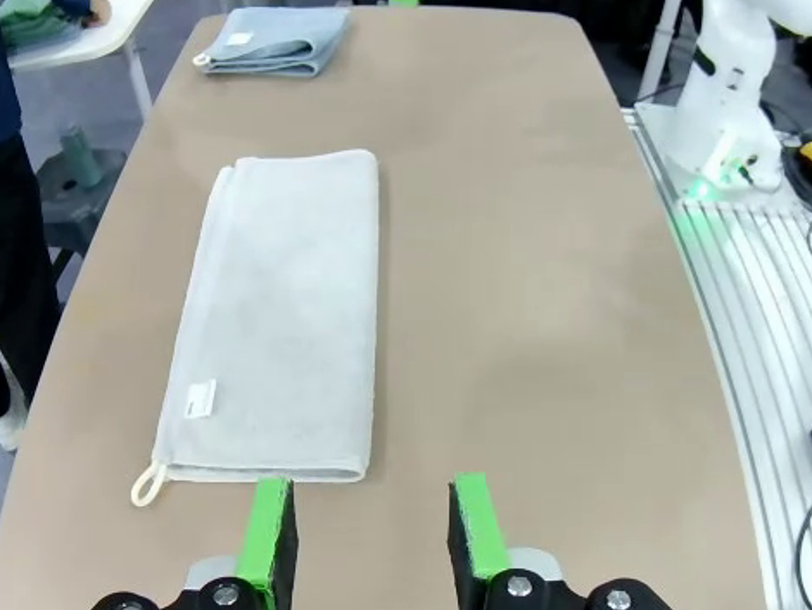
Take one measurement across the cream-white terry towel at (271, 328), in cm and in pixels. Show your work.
Real span ~ 17.1 cm
Endpoints: (180, 325), (375, 333)
Apparent span = sqrt((375 - 180)**2 + (333 - 325)**2) = 195 px
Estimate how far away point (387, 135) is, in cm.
68.0
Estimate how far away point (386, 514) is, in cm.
43.5
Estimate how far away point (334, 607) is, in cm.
39.8
